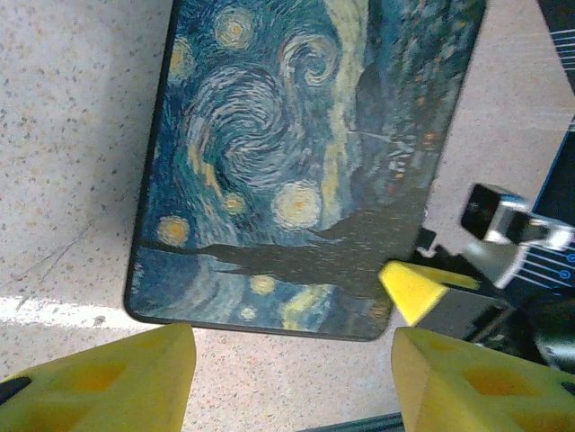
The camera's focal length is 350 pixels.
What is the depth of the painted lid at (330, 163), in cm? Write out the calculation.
Real span ≈ 17.8 cm
Edges: (151, 133), (432, 181)
Span in the image = √((432 - 151)² + (181 - 133)²) = 285 px
Distance = focal length · real span / span in the image = 350 · 17.8 / 285 = 21.9 cm
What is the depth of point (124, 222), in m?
0.264
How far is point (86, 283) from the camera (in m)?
0.260
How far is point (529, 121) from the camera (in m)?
0.622
